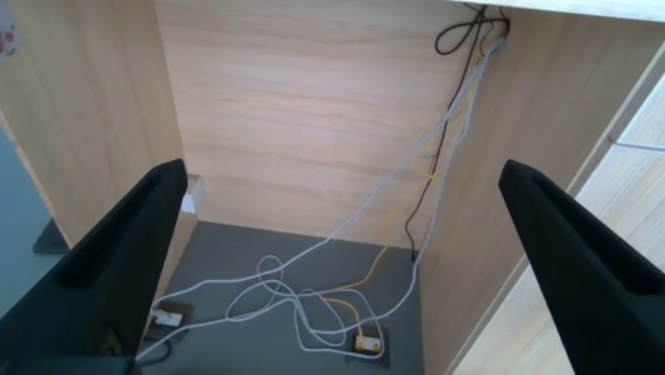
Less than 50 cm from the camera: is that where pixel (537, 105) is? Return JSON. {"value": false}
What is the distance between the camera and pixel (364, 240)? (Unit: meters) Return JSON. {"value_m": 1.304}
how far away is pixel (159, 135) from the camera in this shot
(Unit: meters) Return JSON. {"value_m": 0.983}
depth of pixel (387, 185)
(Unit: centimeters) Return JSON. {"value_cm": 114.2}
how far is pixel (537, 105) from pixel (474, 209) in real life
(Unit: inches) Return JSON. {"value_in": 10.6}
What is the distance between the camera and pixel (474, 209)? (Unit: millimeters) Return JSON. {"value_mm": 852}
